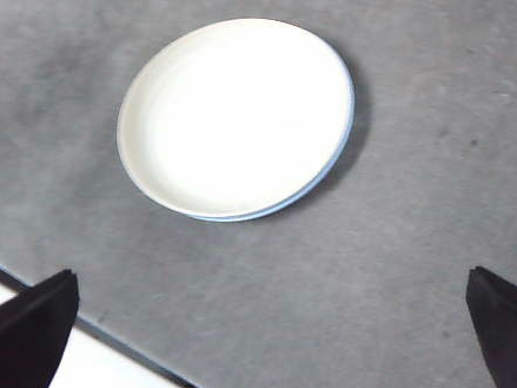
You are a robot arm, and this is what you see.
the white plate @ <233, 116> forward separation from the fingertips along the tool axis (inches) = 14.2
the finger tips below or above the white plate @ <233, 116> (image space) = below
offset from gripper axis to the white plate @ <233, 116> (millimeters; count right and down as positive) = [-35, 66]
